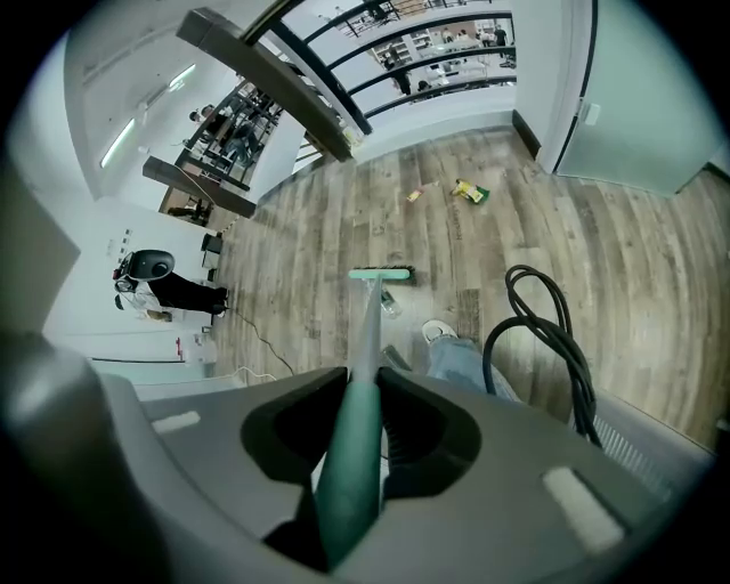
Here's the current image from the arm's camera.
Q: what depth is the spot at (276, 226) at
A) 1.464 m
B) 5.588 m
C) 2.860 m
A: A)
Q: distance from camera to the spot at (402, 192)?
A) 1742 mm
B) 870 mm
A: B)
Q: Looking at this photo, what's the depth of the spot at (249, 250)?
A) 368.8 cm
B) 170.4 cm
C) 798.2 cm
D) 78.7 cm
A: B)
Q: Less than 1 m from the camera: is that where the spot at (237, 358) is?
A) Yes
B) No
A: B)
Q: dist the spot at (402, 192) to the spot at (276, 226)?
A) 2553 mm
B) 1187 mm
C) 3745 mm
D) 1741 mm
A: B)
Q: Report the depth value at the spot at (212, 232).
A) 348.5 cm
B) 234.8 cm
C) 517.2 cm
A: B)
